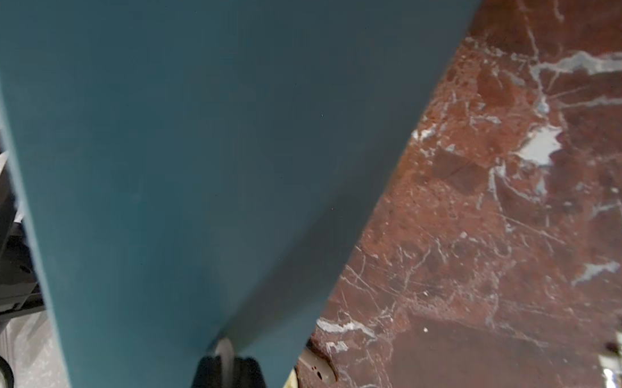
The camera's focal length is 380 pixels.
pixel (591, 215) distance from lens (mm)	208
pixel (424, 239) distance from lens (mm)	286
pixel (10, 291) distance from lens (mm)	190
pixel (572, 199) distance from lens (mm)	212
